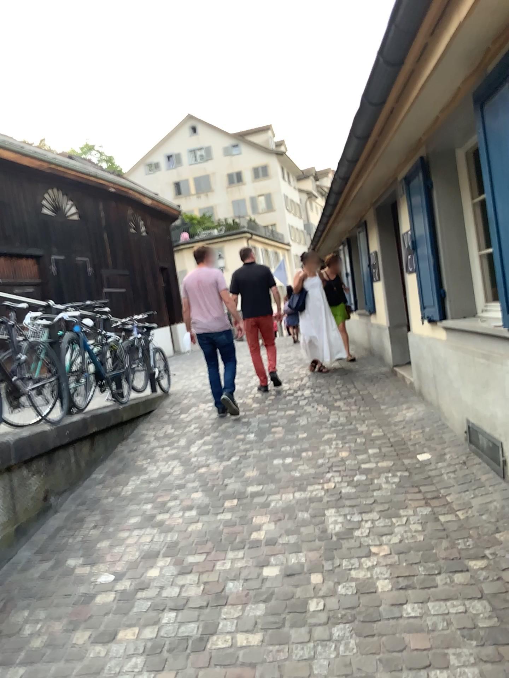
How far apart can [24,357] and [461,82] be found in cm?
322

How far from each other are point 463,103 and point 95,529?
3.51 metres

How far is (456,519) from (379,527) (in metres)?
0.41

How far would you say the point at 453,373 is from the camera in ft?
13.2

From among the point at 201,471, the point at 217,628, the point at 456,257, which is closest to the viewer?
the point at 217,628

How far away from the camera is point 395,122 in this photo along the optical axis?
3.84 m

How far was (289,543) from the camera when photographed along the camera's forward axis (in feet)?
10.2

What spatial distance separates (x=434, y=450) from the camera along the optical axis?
162 inches

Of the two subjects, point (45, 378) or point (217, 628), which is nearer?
point (217, 628)

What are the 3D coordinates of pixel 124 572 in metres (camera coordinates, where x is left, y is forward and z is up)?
(0.70, 3.03, -1.26)

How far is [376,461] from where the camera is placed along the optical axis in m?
4.12

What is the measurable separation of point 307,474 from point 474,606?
180 cm

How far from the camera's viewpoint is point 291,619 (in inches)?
95.5

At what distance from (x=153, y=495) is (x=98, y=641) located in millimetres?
1655

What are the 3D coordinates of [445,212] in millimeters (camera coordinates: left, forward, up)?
(-1419, 4234, 936)

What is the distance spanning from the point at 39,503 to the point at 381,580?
2474 mm

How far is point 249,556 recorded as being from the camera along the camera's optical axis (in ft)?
9.88

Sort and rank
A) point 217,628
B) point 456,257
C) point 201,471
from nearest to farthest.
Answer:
point 217,628 < point 456,257 < point 201,471

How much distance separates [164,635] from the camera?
7.99ft

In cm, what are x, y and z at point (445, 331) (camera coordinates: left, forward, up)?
(-138, 411, 4)

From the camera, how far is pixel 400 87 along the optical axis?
10.7 ft

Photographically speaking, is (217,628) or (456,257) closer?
(217,628)
